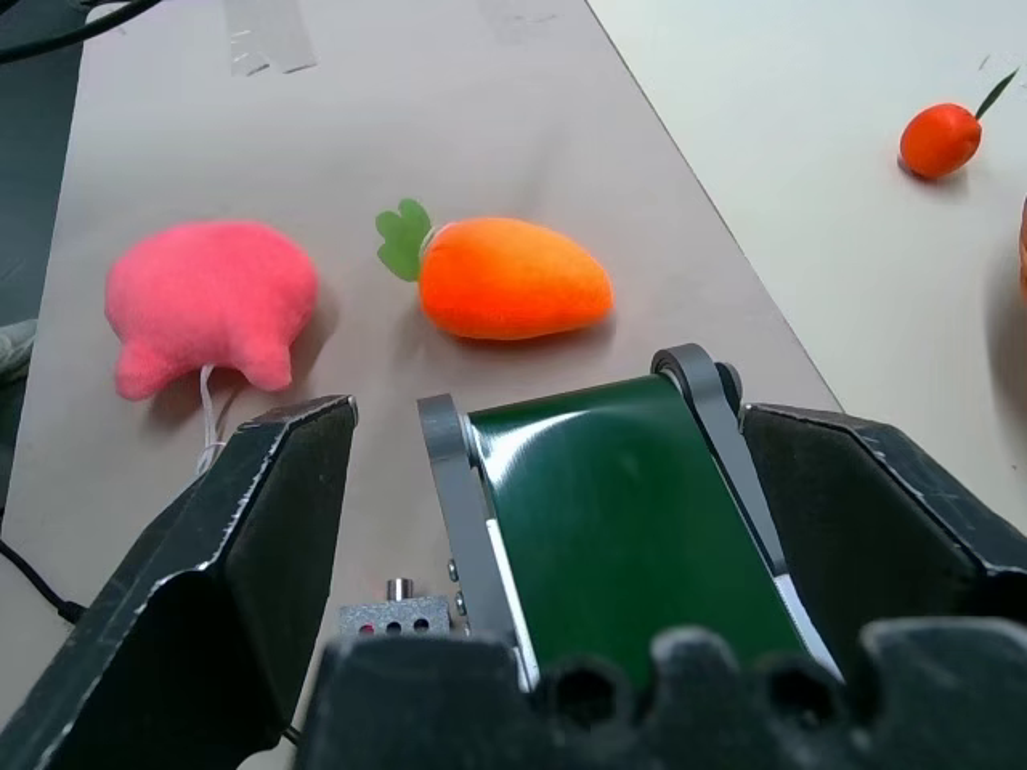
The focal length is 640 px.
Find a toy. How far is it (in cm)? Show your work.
Pixel: (501, 279)
Opposite edges: (379, 258), (612, 301)
Apparent size = sqrt((612 - 379)^2 + (301 - 258)^2) = 237 px
Physical size ≈ 11.9 cm
Depth = focal length * physical size / apparent size = 640 * 11.9 / 237 = 32.1 cm
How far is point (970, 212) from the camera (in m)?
0.402
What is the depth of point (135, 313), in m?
0.277
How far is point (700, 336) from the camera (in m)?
0.337
